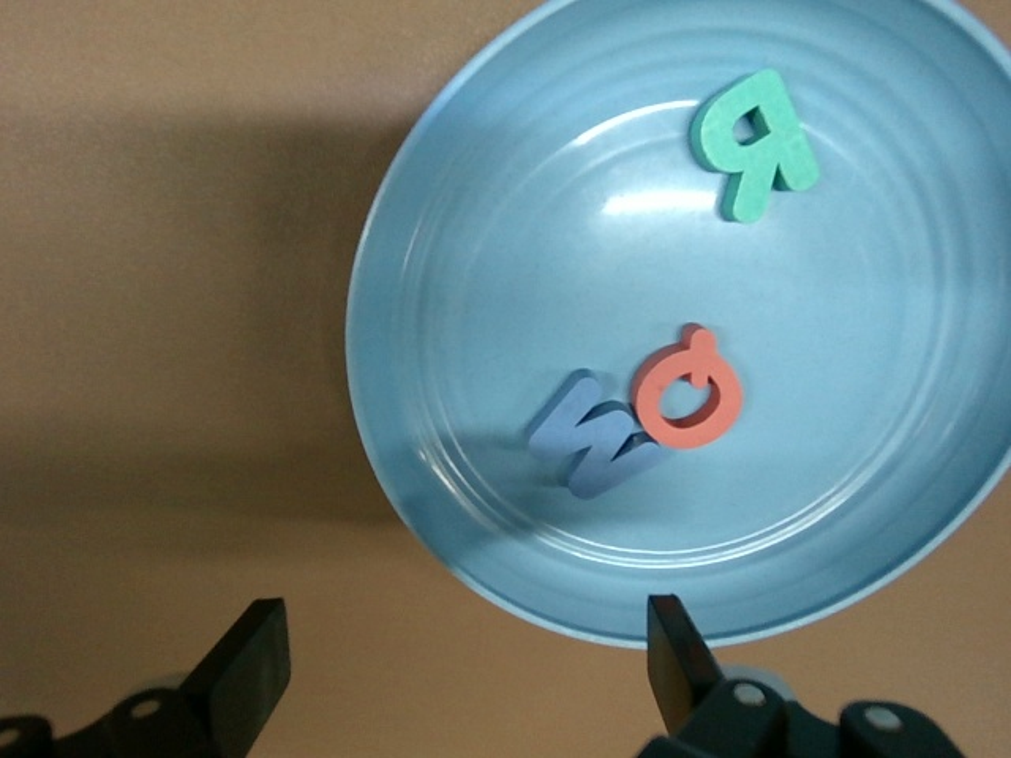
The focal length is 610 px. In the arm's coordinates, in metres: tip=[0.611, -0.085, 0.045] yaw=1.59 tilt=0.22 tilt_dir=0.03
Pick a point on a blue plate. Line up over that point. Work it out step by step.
Blue plate: pixel (545, 240)
Where the gripper would land: (473, 541)
Error right in the image ≈ 0.023 m
Error up in the image ≈ 0.091 m
Image right, in the arm's axes = (cos(yaw), sin(yaw)) = (cos(1.59), sin(1.59)) = (-0.019, 1.000)
Image up, in the arm's axes = (-sin(yaw), cos(yaw)) = (-1.000, -0.019)
Move = error right × image right + error up × image up = 0.023 × (-0.019, 1.000) + 0.091 × (-1.000, -0.019) = (-0.091, 0.021) m
Target = tip + move = (0.611, -0.085) + (-0.091, 0.021) = (0.520, -0.064) m
Distance to move = √((-0.091)² + 0.021²) = 0.093 m
Lined up already (within 0.02 m)? 0.093 ≥ 0.02, so no
